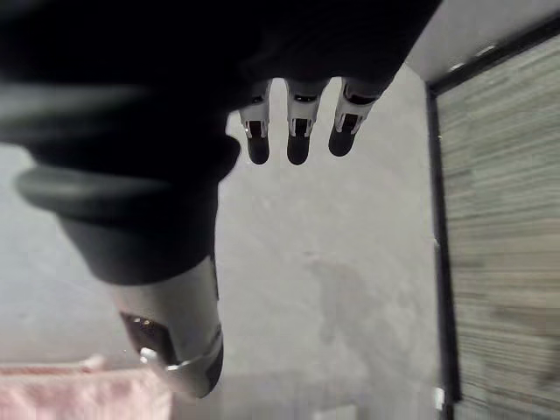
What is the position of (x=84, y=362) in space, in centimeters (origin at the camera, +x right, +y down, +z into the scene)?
(-19.4, 14.9, 27.2)

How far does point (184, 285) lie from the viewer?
0.215ft

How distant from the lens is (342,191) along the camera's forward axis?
0.514 m

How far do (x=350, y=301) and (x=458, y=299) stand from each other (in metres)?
0.326

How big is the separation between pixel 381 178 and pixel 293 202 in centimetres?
25.2

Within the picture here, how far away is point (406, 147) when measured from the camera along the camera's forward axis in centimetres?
66.4

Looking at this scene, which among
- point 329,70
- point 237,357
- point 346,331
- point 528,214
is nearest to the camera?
point 329,70

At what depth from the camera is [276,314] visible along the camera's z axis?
0.389m

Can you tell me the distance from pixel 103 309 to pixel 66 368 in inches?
2.47

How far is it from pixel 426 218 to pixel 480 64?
0.442 meters

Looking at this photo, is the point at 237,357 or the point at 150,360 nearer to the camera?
the point at 150,360

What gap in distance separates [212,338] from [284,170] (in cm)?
39.8

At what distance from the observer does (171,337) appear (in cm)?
7.3

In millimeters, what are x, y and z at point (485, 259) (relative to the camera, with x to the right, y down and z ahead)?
(523, 98, 642)

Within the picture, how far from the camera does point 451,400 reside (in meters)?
0.524

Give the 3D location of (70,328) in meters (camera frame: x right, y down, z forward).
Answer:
(-0.210, 0.114, 0.273)

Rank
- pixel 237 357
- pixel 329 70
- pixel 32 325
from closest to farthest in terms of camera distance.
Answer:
pixel 329 70 < pixel 32 325 < pixel 237 357

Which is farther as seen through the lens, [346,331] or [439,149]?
[439,149]

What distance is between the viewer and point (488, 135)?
67.3 cm

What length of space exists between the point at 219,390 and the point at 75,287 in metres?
0.206

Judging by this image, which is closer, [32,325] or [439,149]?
[32,325]

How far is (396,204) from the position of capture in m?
0.585

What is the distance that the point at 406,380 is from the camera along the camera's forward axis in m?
0.479
